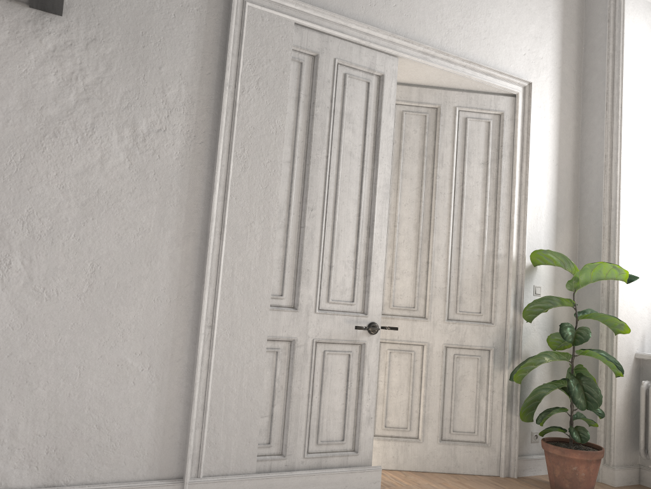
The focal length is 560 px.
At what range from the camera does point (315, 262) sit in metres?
3.45

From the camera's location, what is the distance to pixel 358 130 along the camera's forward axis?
3676mm

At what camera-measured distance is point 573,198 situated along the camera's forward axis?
4518mm

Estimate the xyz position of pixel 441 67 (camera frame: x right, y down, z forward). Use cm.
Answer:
(81, -128, 396)

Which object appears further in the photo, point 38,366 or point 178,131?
point 178,131

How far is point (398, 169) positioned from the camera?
13.8 ft

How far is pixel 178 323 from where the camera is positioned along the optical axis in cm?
303

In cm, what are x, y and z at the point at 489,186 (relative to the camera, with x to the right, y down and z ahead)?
(124, -47, 424)

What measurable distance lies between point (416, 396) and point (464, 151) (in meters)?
1.84

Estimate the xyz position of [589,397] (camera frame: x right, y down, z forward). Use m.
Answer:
(1.70, 0.96, 3.64)

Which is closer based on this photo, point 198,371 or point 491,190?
point 198,371

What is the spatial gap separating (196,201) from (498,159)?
7.74 feet

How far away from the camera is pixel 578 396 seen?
11.9 feet

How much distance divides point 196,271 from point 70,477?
1.18 metres

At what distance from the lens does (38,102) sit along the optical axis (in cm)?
278

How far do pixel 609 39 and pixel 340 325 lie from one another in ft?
10.3

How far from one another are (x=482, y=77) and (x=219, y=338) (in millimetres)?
2670

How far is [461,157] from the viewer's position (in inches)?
167

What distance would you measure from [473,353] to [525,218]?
1073 millimetres

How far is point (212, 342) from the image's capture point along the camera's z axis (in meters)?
3.10

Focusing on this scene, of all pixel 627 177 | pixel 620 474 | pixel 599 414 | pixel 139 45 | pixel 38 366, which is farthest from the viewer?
pixel 627 177

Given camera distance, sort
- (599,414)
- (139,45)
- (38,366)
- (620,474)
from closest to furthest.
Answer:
(38,366) < (139,45) < (599,414) < (620,474)
